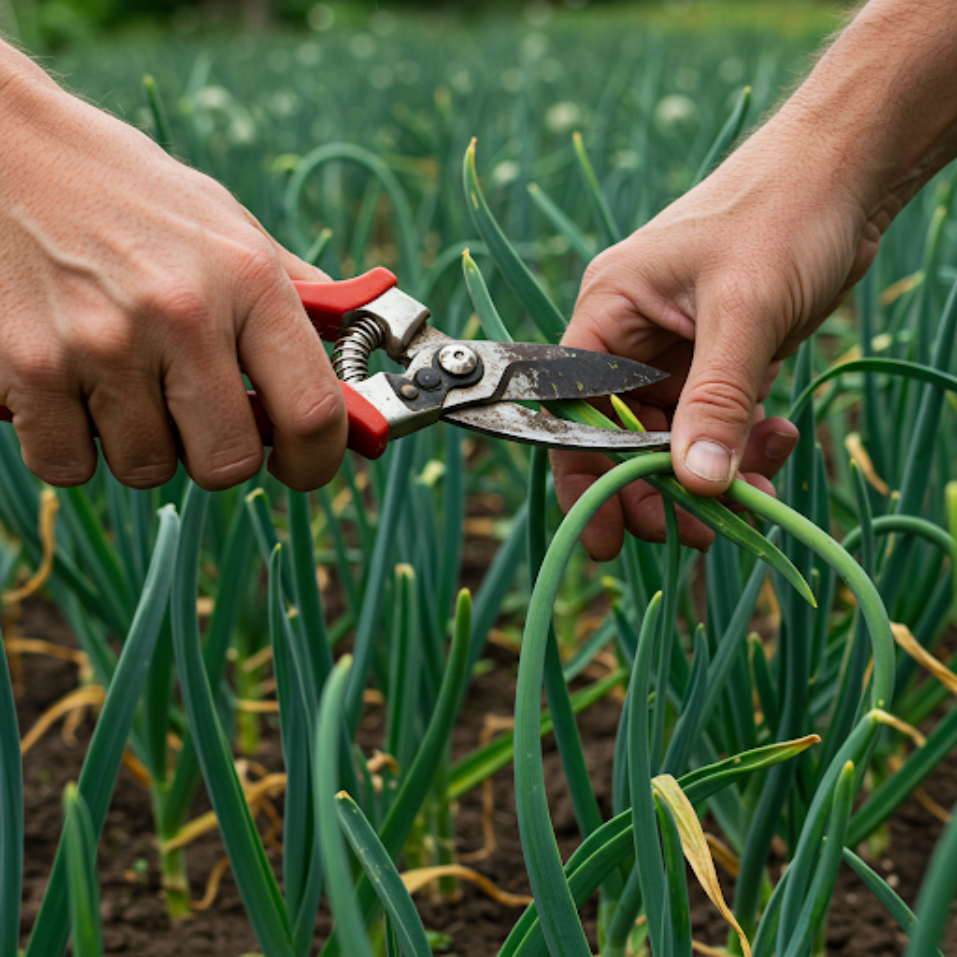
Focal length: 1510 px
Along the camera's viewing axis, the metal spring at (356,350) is 482 mm out.
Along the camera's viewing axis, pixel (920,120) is 500 mm out.
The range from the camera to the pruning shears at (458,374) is 473 mm.
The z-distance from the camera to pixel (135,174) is 419 mm.
